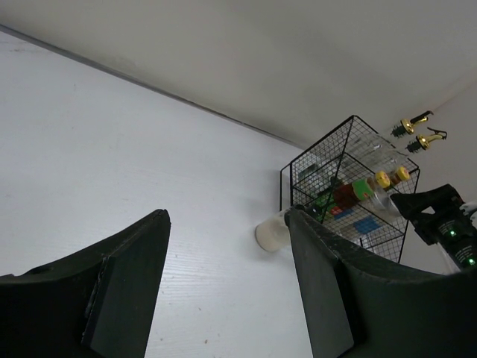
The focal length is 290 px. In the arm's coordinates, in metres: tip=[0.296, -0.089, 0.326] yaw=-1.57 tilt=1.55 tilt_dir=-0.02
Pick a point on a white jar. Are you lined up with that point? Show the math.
White jar: pixel (270, 233)
Going straight down, the gripper lands at: (87, 326)
Offset right in the picture ≈ 0.273 m
Offset up in the picture ≈ 0.192 m
Picture right, in the arm's axes = (cos(yaw), sin(yaw)) = (cos(-1.57), sin(-1.57)) = (0.001, -1.000)
Picture up, in the arm's axes = (-sin(yaw), cos(yaw)) = (1.000, 0.001)
Move = offset right × picture right + offset up × picture up = 0.273 × (0.001, -1.000) + 0.192 × (1.000, 0.001) = (0.192, -0.273) m
New position = tip + move = (0.296, -0.089) + (0.192, -0.273) = (0.488, -0.362) m
Distance to move = √(0.192² + (-0.273)²) = 0.334 m
Lined up (within 0.02 m)? 0.334 ≥ 0.02, so no
